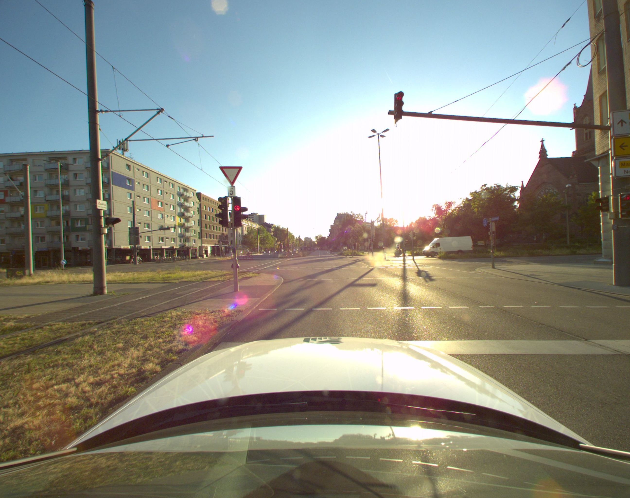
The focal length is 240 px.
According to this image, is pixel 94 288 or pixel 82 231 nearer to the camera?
pixel 94 288

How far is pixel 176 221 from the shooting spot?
2445 inches

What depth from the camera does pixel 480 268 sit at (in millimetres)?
16796

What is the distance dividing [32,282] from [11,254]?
4387 cm

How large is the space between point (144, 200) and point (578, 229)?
101084 millimetres

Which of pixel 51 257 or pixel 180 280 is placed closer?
pixel 180 280

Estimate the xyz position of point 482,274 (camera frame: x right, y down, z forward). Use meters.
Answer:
(9.22, 1.48, 13.34)

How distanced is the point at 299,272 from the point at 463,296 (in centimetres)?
985

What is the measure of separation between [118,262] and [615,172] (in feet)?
222

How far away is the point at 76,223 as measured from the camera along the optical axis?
43590mm

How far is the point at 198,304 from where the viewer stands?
6772 millimetres

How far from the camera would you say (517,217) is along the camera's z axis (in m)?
50.4

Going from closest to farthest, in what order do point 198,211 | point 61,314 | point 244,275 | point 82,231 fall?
point 61,314 → point 244,275 → point 82,231 → point 198,211

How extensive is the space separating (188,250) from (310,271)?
6385cm

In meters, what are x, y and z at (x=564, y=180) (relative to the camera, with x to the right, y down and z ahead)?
(65.10, -17.55, 62.77)

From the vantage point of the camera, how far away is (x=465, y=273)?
1366cm

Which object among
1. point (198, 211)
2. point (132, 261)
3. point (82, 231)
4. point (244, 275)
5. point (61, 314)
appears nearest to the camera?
point (61, 314)

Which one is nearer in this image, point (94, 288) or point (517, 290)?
point (517, 290)

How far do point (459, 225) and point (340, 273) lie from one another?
6919 cm

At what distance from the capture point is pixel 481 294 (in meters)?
7.43

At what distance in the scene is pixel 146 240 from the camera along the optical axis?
51.7 meters

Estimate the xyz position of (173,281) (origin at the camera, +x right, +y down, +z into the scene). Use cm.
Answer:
(-752, 173, 1218)

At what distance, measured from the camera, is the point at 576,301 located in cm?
646
